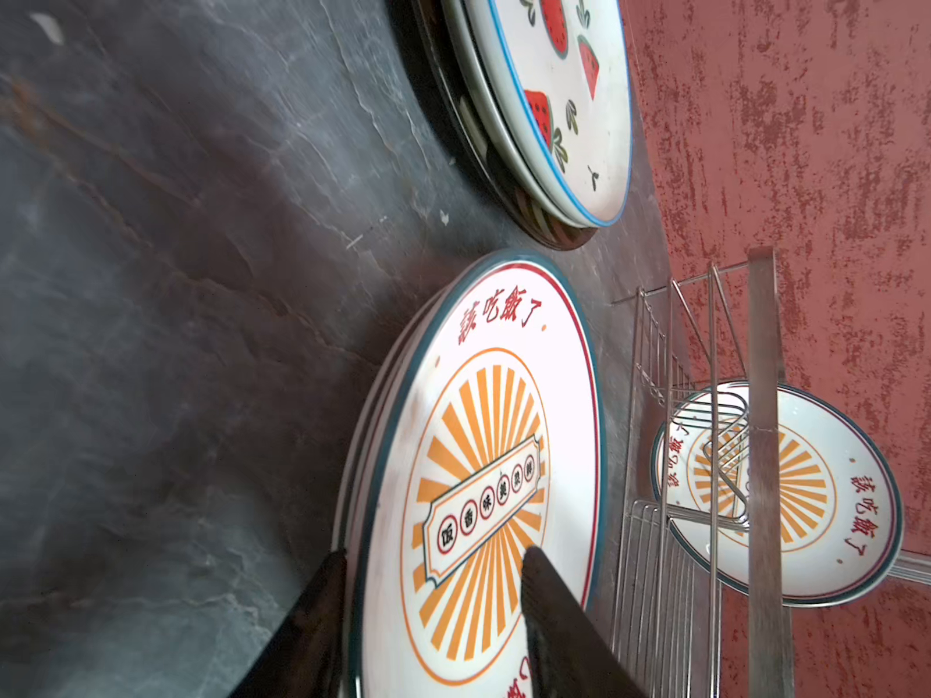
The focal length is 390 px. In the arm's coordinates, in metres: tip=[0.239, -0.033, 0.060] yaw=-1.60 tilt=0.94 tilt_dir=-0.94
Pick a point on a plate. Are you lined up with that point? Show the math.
Plate: pixel (841, 498)
Spot straight below the gripper: (309, 517)
Offset right in the image ≈ 0.424 m
Offset up in the image ≈ -0.060 m (measured parallel to the ground, though from here the point appears above the landing spot)
Image right, in the arm's axes = (cos(yaw), sin(yaw)) = (cos(-1.60), sin(-1.60)) = (-0.029, -1.000)
Image up, in the arm's axes = (-sin(yaw), cos(yaw)) = (1.000, -0.029)
Move = offset right × image right + offset up × image up = 0.424 × (-0.029, -1.000) + (-0.060) × (1.000, -0.029) = (-0.072, -0.422) m
Goal = tip + move = (0.239, -0.033) + (-0.072, -0.422) = (0.167, -0.455) m
Distance to move = √((-0.072)² + (-0.422)²) = 0.428 m
Lined up (within 0.02 m)? 0.428 ≥ 0.02, so no
